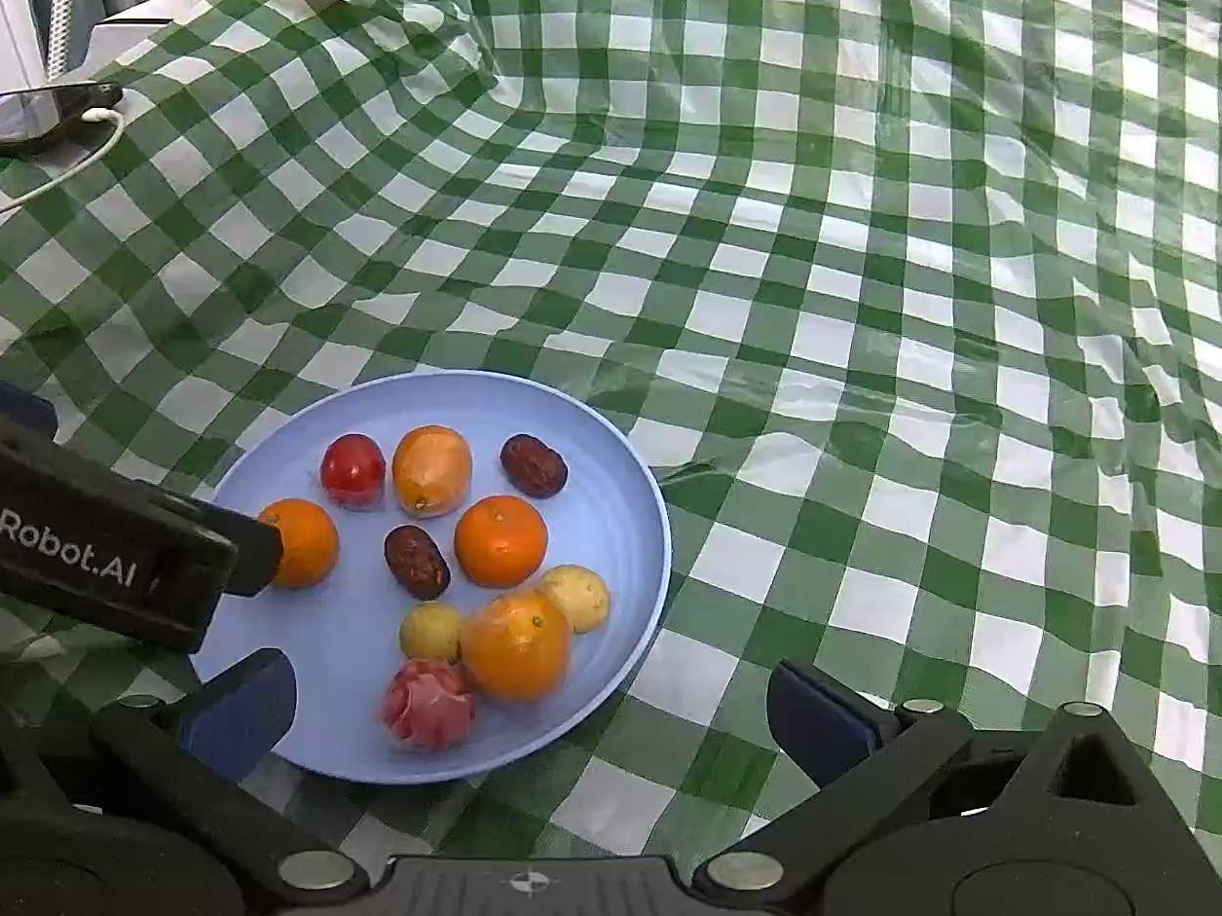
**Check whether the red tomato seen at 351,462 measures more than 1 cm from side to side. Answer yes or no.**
Yes

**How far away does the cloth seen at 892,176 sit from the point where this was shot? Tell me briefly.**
45.4 cm.

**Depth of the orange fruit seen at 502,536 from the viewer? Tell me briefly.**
Around 28.1 cm.

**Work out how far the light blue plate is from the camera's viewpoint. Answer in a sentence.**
The light blue plate sits about 28.3 cm away.

